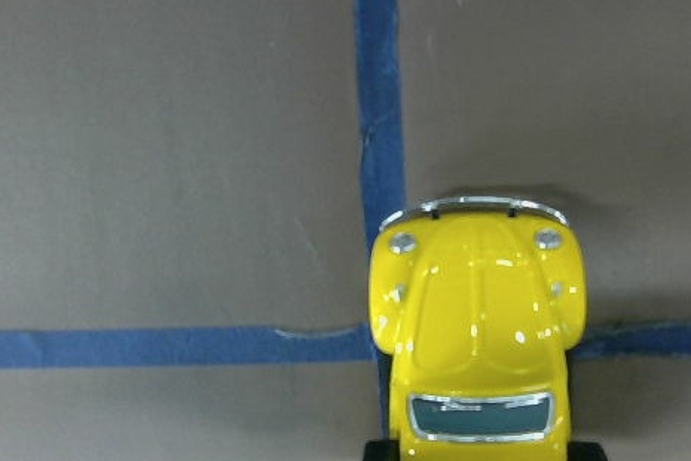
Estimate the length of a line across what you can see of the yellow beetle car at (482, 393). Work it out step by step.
Real span ≈ 3.6 cm
Endpoints: (390, 393), (568, 393)
Span in the image = 568 − 390 = 178 px
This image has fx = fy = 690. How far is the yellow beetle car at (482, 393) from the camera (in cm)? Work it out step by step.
Depth = focal length × real span / span in the image = 690 × 3.6 / 178 = 14.0 cm
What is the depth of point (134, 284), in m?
0.173
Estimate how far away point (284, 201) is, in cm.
16.7
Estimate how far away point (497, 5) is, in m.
0.157
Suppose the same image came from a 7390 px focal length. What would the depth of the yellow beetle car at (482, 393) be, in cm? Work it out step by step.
Depth = focal length × real span / span in the image = 7390 × 3.6 / 178 = 149.5 cm
